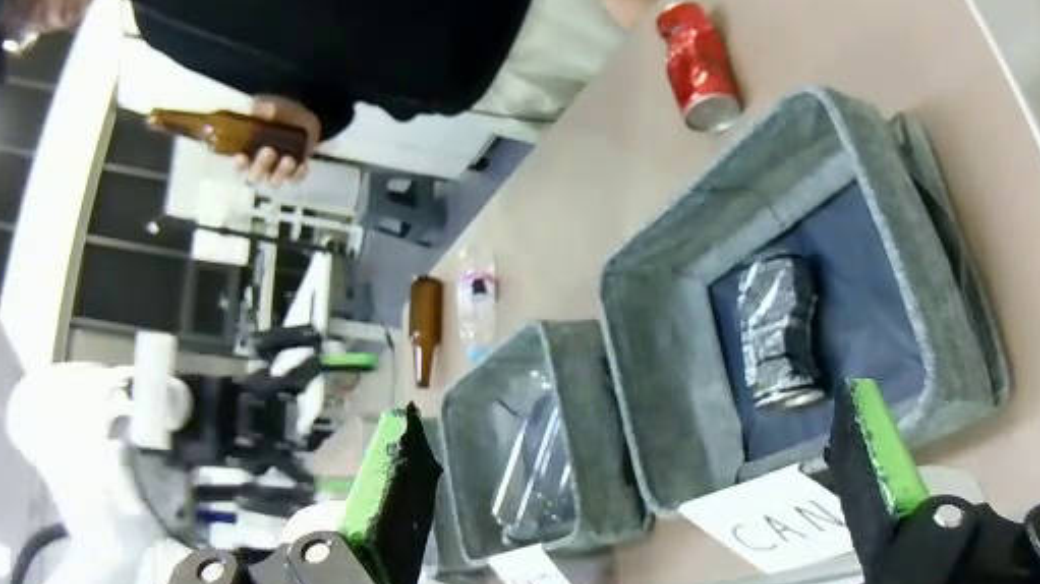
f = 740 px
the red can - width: 0.06 meters
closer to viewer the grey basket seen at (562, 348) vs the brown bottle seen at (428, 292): the grey basket
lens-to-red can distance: 0.65 meters
